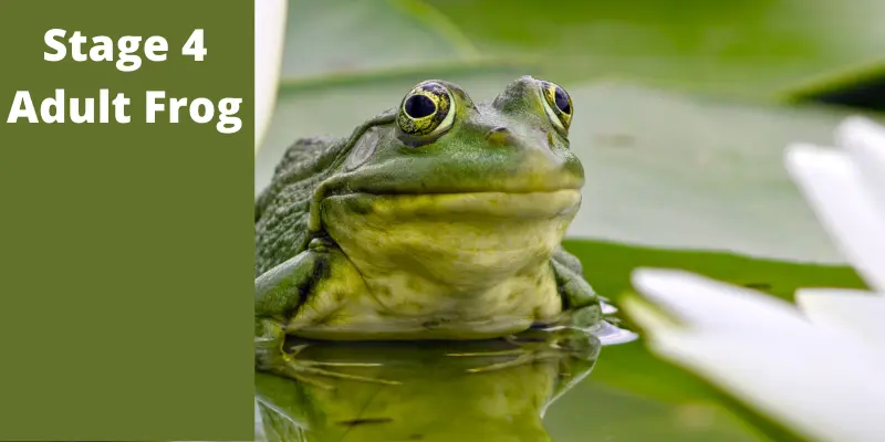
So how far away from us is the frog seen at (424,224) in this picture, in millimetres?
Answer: 364
